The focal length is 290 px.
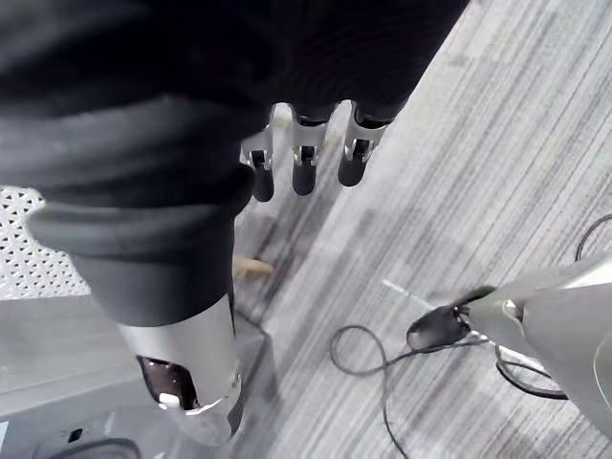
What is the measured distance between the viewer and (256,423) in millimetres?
732

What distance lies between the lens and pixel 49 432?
31.5 cm

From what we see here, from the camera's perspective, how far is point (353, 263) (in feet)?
2.208

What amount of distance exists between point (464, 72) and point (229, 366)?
0.763 m

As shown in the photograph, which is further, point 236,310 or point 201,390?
point 236,310

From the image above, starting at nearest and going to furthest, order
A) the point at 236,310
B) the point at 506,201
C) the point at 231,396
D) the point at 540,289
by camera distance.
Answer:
the point at 231,396 → the point at 540,289 → the point at 506,201 → the point at 236,310

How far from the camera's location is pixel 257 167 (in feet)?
0.522

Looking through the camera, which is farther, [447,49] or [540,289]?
[447,49]

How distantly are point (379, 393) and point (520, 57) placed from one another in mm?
748

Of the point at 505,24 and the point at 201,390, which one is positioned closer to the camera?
the point at 201,390

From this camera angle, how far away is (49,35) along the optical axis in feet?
0.103

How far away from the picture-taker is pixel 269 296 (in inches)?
29.87

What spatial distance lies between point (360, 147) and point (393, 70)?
8.6 centimetres

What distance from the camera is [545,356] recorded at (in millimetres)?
201

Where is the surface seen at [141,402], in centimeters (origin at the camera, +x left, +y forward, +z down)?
(23.2, 42.6, 24.0)

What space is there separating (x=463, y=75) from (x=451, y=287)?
17.73 inches

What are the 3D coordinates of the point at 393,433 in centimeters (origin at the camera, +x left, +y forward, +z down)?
(-19.8, 60.0, 40.3)

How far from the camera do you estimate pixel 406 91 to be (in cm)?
8.3

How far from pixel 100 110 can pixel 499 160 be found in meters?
0.695

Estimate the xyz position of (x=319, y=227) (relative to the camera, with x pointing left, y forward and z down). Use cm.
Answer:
(-5.4, 72.0, -3.3)

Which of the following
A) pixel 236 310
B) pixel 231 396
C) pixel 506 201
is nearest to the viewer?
pixel 231 396

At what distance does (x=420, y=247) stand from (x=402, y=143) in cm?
23.7

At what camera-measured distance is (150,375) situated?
6.4cm
